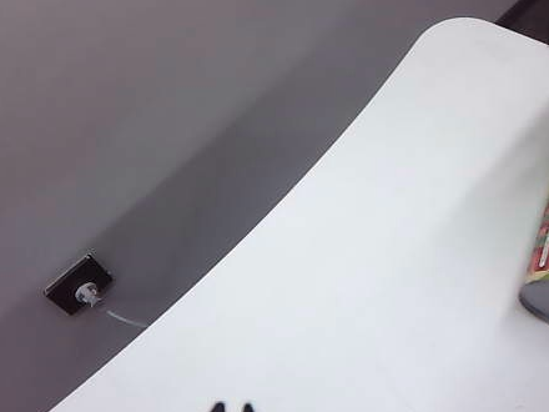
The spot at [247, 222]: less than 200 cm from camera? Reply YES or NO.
YES
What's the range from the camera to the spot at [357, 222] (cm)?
51.2
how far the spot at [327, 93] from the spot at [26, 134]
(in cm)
59.8
